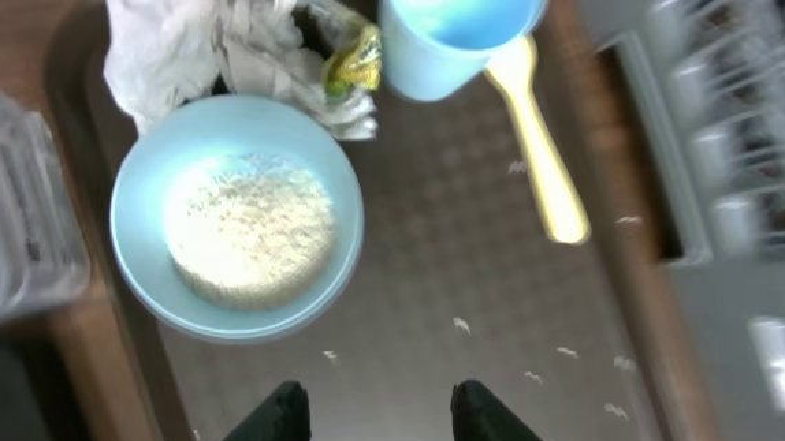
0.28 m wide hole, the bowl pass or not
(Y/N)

Y.

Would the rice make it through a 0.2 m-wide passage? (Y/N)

Y.

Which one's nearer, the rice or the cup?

The cup.

